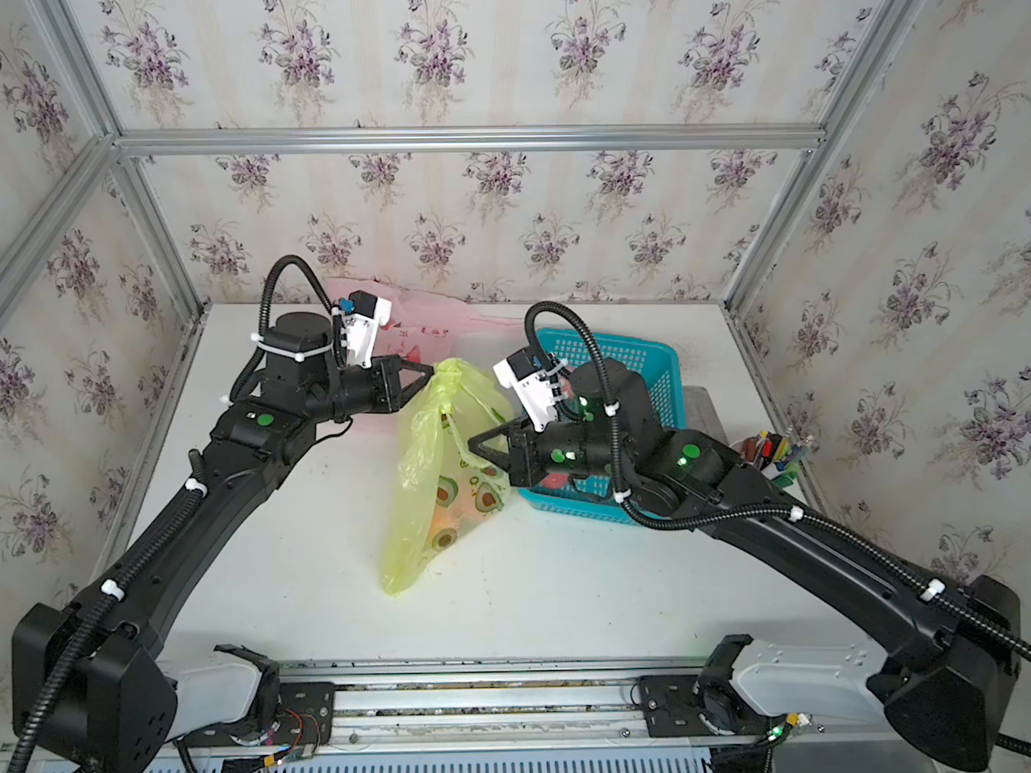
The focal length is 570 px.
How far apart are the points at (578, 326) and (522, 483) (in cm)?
19.3
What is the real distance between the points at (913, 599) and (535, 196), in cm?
83.8
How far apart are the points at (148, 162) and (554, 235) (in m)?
0.759
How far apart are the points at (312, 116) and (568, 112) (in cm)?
43.1
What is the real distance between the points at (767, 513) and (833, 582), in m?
0.066
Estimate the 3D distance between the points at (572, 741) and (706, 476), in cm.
44.6
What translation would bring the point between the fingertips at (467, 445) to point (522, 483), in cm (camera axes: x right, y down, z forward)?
5.7, 2.8, -8.7
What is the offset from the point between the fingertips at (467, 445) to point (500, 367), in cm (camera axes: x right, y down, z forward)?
3.6, -9.5, -5.3
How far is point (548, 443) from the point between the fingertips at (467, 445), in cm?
11.8
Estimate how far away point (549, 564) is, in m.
0.876
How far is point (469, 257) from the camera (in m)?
1.178
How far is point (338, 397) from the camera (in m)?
0.631
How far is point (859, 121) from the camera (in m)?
0.922
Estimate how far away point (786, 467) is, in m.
0.838
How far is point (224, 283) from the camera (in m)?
1.202
